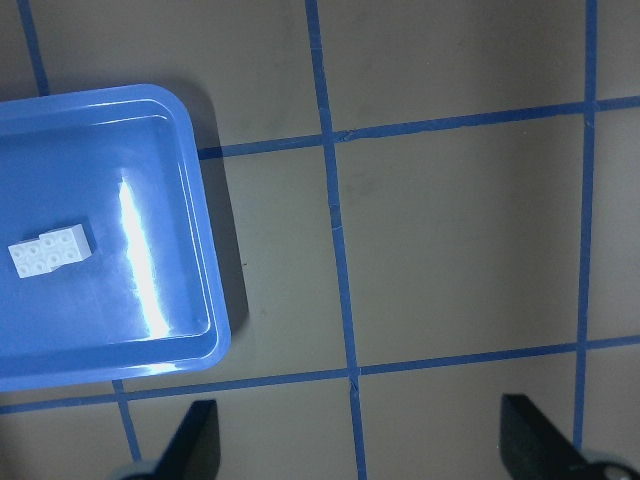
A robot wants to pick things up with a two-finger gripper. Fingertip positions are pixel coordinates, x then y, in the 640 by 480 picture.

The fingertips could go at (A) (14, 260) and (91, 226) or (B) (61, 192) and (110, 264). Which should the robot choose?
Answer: A

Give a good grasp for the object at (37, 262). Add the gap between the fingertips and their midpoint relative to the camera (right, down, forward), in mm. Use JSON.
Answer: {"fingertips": [[41, 221], [68, 274]], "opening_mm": 56, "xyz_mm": [-254, 8, 441]}

